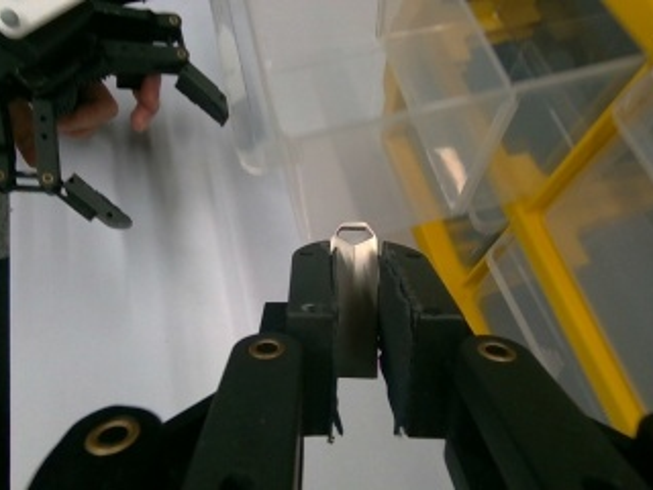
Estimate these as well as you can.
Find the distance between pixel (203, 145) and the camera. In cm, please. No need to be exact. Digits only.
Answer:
36
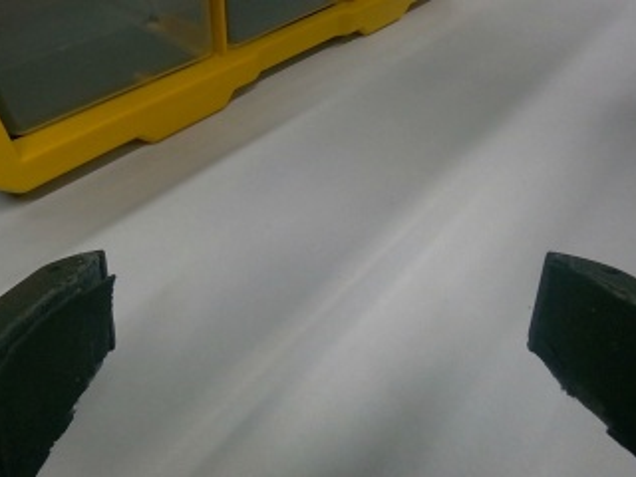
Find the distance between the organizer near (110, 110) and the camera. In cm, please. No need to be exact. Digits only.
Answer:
19
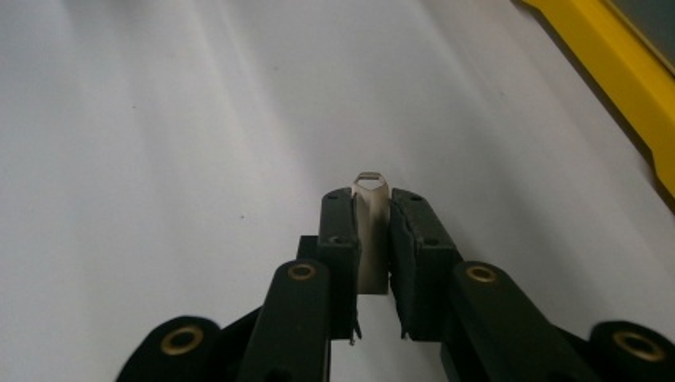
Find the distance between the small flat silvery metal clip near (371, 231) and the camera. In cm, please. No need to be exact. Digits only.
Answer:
9
